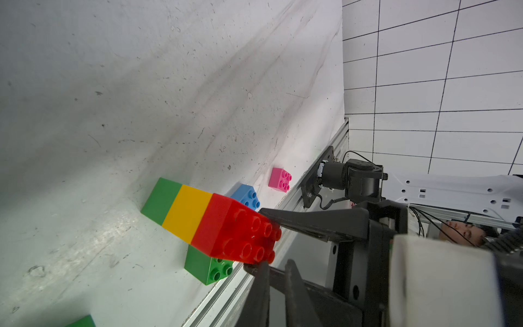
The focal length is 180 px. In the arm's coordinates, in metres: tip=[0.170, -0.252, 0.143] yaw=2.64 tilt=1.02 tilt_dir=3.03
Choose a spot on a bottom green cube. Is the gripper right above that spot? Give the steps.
Bottom green cube: at (209, 269)
Where the gripper would land: (230, 249)
Error right in the image ≈ 0.028 m (measured parallel to the ground, though from here the point appears left of the landing spot)
Error up in the image ≈ -0.054 m
Image right, in the arm's axes = (cos(yaw), sin(yaw)) = (cos(2.64), sin(2.64)) = (-0.877, 0.481)
Image up, in the arm's axes = (-sin(yaw), cos(yaw)) = (-0.481, -0.877)
Move = error right * image right + error up * image up = 0.028 * (-0.877, 0.481) + (-0.054) * (-0.481, -0.877) = (0.001, 0.061) m
New position = tip + move = (0.170, -0.252) + (0.001, 0.061) = (0.171, -0.191) m
Length of the move = sqrt(0.001^2 + 0.061^2) = 0.061 m
Lined up (within 0.02 m)? 0.061 >= 0.02, so no
